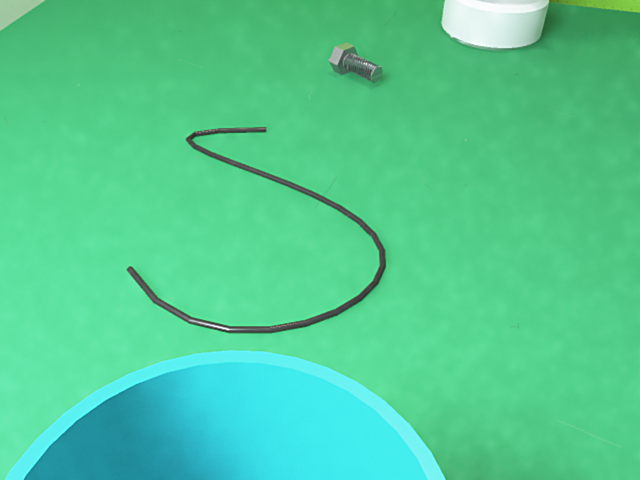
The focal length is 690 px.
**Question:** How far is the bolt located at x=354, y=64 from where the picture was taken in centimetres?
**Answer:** 47.6 centimetres

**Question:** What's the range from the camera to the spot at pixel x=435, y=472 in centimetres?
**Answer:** 12.9 centimetres

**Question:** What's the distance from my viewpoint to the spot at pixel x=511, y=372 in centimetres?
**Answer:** 28.4 centimetres

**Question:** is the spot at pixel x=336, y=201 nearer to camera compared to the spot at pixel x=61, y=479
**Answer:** No

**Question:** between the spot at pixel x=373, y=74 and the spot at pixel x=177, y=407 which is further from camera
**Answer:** The spot at pixel x=373, y=74

